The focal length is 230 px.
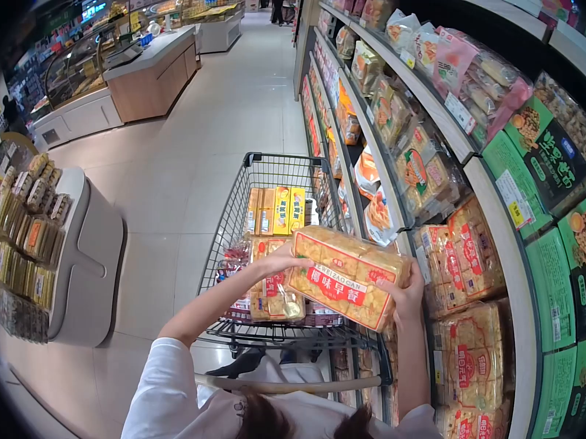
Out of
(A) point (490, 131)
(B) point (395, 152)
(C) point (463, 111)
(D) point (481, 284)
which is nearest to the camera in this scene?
(A) point (490, 131)

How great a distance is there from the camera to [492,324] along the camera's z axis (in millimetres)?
248

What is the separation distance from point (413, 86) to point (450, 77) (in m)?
0.127

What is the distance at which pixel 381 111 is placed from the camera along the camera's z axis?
0.662 meters

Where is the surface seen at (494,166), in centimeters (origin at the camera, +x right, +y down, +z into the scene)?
(34.5, -9.2, 26.0)

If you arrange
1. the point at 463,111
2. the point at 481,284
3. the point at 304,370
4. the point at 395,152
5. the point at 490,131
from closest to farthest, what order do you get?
the point at 490,131
the point at 463,111
the point at 481,284
the point at 304,370
the point at 395,152

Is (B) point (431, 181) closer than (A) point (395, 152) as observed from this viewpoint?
Yes

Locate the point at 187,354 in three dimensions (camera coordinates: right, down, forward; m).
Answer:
(-0.163, 0.204, 0.269)

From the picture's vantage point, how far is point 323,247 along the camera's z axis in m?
0.408

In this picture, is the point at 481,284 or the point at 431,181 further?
the point at 431,181

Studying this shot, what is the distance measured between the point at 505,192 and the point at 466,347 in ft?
0.994

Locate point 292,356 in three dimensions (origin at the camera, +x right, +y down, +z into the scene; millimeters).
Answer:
(-11, 788, 1119)

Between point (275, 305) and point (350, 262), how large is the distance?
10.55 inches

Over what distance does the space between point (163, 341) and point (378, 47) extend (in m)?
0.934

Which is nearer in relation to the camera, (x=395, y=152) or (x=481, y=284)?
(x=481, y=284)

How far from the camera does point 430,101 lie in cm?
38.6

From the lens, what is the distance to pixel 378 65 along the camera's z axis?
2.260 feet

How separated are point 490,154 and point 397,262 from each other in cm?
26.4

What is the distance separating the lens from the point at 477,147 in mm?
298

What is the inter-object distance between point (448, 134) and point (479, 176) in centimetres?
11.3

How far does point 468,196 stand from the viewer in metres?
0.405

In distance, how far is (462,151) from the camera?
30.9 centimetres

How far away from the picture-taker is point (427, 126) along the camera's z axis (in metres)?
0.502
